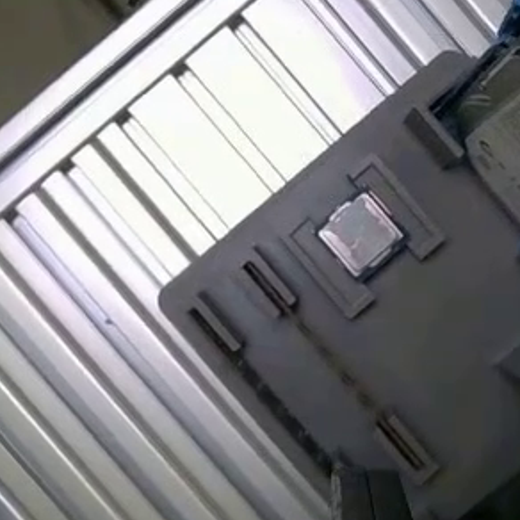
Planning a pinch grasp on the processor chip: how wide is it in cm? Roughly is fine.
Answer: Roughly 3 cm
